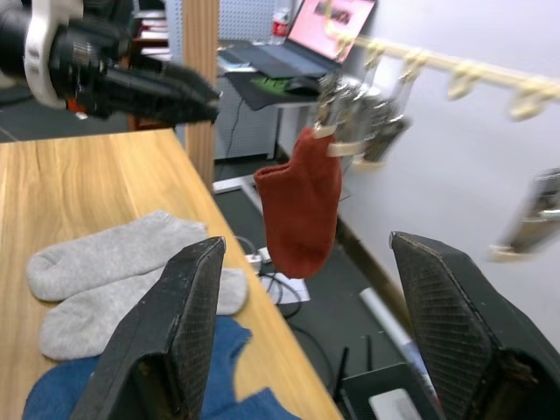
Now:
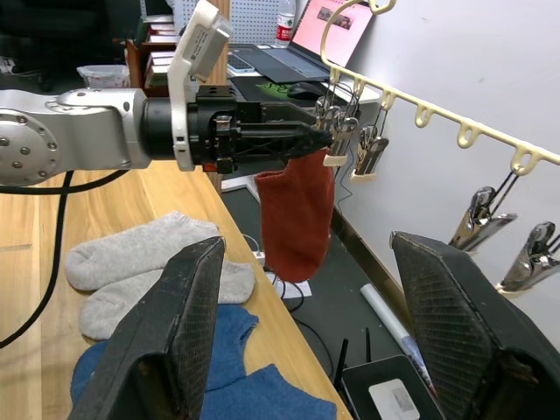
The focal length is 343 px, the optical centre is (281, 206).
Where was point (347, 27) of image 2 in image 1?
[346, 21]
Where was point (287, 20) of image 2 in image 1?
[283, 16]
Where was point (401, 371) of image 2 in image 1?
[404, 380]
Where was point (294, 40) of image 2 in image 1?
[290, 36]
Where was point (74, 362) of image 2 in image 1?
[28, 390]
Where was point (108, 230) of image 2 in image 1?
[82, 231]
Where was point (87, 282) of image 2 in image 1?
[52, 291]
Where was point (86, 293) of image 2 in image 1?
[50, 304]
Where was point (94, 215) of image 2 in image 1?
[67, 215]
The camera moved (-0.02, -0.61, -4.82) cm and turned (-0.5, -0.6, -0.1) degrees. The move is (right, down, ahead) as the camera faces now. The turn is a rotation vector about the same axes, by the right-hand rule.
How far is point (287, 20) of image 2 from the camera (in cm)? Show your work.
Same point in image 1: (283, 16)
Lens distortion: small
Without the rotation = (283, 16) rotated by (0.5, 0.6, 0.1) degrees = (287, 12)
Parallax in y = 12 − 20 = -8 px, too small to triangulate
Depth ≈ 133.7 cm
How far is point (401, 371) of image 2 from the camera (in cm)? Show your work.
Same point in image 1: (404, 380)
Lens distortion: small
Without the rotation = (404, 380) rotated by (0.5, 0.6, 0.1) degrees = (407, 377)
Parallax in x = 407 − 401 = 6 px, too small to triangulate
Depth ≈ 97.3 cm
